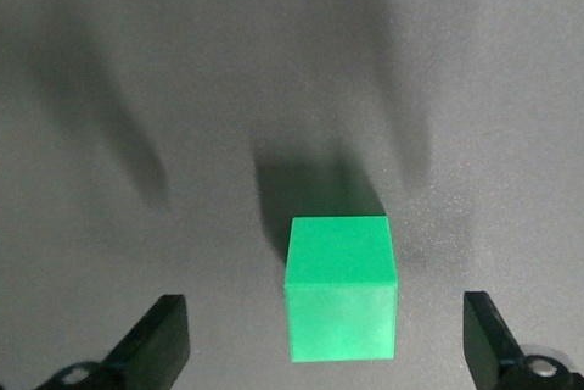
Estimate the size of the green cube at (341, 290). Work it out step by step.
Real size ≈ 4.7 cm
Opposite edges: (339, 216), (343, 359)
Size in pixels = √((343 - 339)² + (359 - 216)²) = 143 px
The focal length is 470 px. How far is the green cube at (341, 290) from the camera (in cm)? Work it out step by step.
Depth = focal length × real size / size in pixels = 470 × 4.7 / 143 = 15.4 cm
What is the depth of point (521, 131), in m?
0.156
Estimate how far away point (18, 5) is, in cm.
13.1
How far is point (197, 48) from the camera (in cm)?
13.9
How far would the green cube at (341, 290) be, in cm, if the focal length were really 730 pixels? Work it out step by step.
Depth = focal length × real size / size in pixels = 730 × 4.7 / 143 = 24.0 cm
